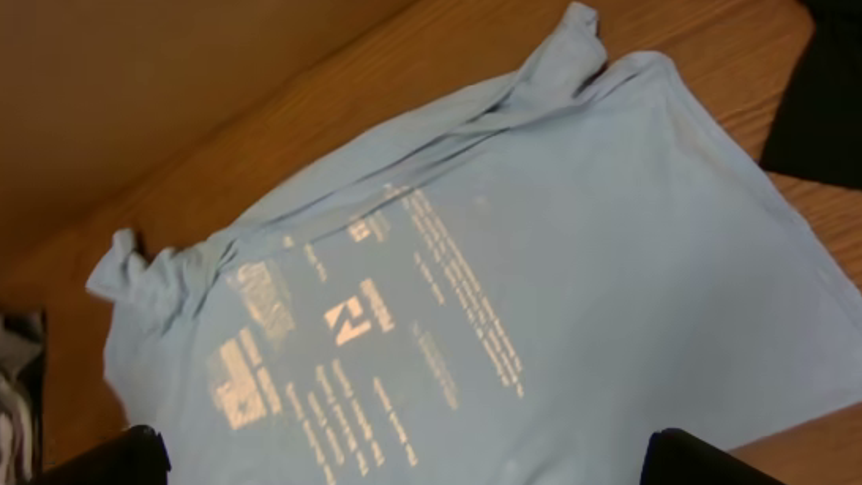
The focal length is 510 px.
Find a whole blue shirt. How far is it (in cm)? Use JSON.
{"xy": [504, 315], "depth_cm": 46.9}
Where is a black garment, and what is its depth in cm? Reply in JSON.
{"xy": [859, 79], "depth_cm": 38.7}
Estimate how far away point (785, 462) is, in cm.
38.1
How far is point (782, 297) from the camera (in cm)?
39.3
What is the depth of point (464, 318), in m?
0.483
